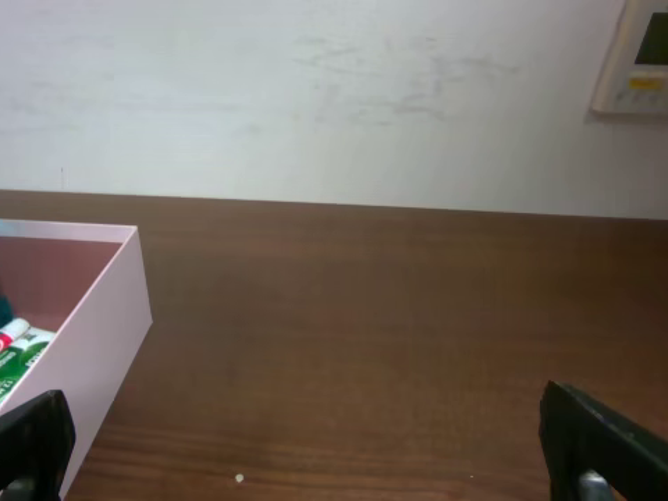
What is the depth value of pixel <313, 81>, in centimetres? 55.0 cm
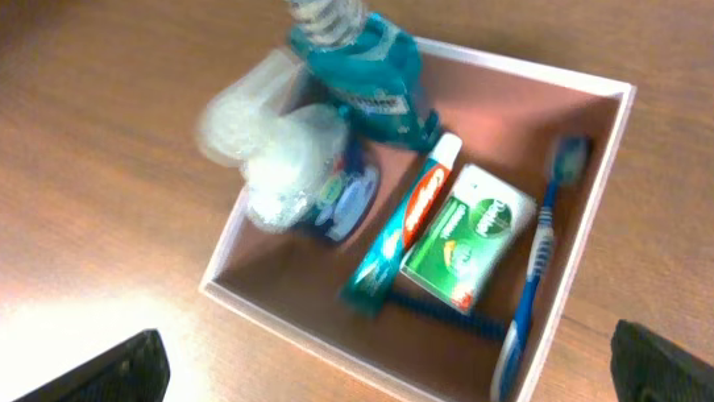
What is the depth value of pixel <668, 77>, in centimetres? 29.6 cm
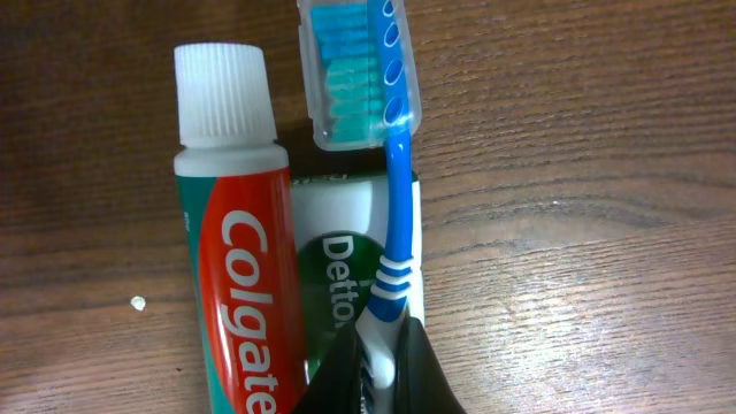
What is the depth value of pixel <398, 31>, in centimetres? 8.5 cm
